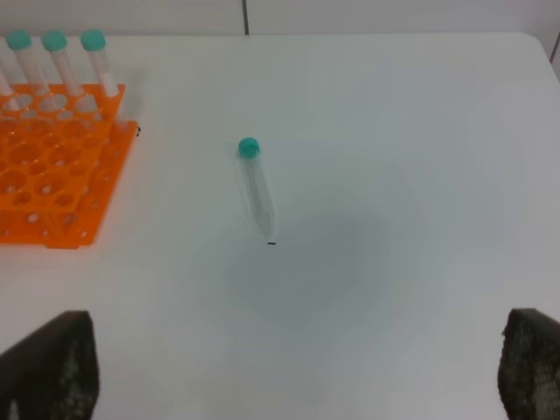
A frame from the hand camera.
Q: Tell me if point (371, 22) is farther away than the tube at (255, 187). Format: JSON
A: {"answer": true}
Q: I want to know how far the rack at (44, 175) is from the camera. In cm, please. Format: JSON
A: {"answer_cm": 46.2}
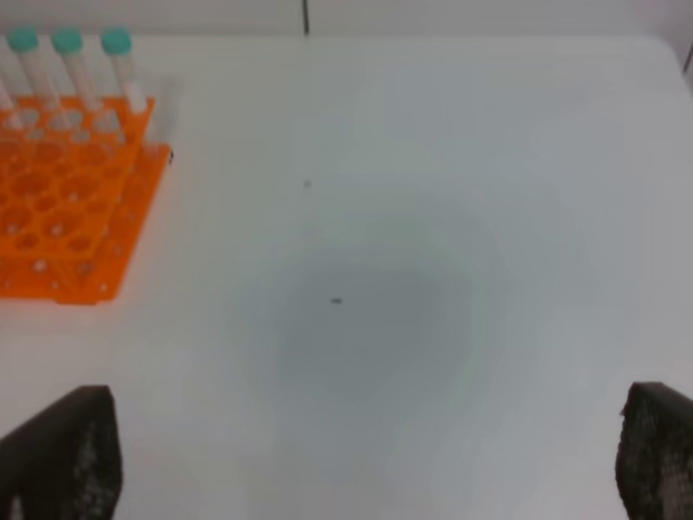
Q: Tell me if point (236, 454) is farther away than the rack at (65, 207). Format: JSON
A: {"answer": false}
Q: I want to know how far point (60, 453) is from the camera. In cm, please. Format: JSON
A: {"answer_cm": 9.4}
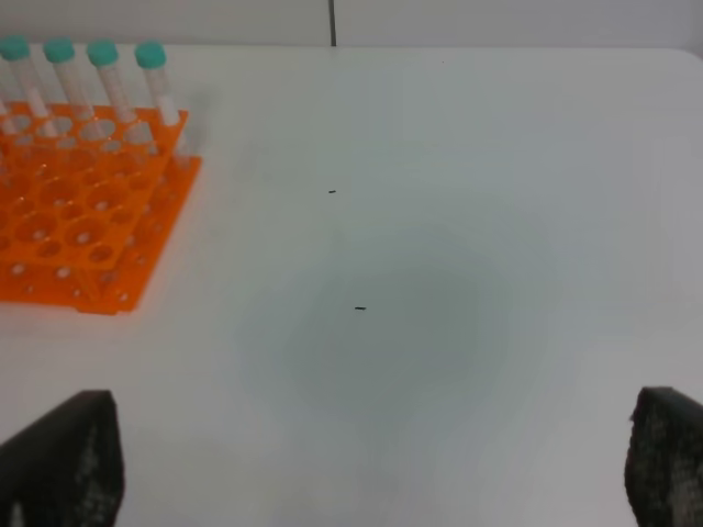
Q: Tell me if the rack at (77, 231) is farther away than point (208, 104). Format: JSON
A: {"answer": false}
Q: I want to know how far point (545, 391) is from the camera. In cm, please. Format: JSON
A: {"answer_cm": 42.7}
